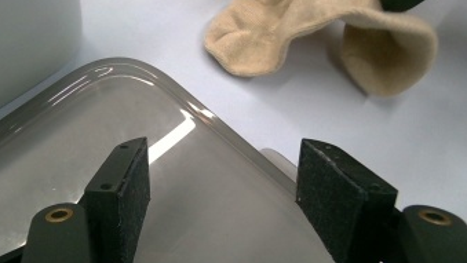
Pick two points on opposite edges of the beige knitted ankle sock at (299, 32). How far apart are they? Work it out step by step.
True span ≈ 12.2 cm
Edges: (213, 20), (436, 52)
Span in pixels = √((436 - 213)² + (52 - 20)²) = 225 px
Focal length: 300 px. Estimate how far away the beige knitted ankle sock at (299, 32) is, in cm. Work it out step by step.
Depth = focal length · true span / span in pixels = 300 · 12.2 / 225 = 16.3 cm
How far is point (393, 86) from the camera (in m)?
0.18
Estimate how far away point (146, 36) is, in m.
0.17
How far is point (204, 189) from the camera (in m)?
0.14
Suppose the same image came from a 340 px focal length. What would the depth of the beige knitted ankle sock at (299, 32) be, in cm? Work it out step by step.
Depth = focal length · true span / span in pixels = 340 · 12.2 / 225 = 18.4 cm
